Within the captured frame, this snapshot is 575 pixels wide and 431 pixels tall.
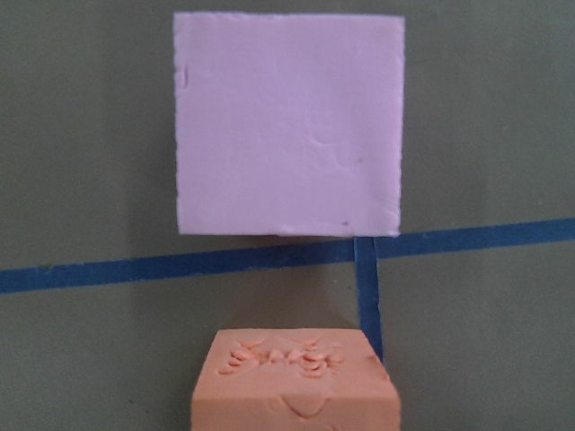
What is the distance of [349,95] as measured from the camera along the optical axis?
113 mm

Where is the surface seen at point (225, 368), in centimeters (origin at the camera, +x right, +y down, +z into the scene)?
(-2.0, 5.0, 13.6)

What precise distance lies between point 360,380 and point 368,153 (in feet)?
0.226

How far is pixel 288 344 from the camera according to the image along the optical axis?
6.17 inches

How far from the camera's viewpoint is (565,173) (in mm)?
179

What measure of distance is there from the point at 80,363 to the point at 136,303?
3.5 cm

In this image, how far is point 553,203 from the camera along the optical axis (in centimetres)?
17.9

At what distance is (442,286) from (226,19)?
13.6cm

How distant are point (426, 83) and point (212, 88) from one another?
101mm

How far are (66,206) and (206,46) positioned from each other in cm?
10.0

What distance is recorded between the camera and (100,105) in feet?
0.548

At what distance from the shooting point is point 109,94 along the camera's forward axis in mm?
167

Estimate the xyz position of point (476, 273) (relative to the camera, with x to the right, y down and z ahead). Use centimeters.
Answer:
(8.2, 2.4, 18.0)

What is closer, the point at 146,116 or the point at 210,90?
the point at 210,90

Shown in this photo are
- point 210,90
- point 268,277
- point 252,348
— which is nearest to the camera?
point 210,90

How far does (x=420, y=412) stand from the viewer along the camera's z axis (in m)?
0.184

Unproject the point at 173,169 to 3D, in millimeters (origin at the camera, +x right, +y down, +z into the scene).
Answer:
(-46, -20, 171)

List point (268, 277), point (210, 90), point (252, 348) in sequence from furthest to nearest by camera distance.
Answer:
point (268, 277)
point (252, 348)
point (210, 90)

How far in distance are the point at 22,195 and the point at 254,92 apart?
11.6cm

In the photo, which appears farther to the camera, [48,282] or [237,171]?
[48,282]

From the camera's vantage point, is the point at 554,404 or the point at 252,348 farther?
the point at 554,404

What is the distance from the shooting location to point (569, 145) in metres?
0.178

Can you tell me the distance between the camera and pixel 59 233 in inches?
6.72
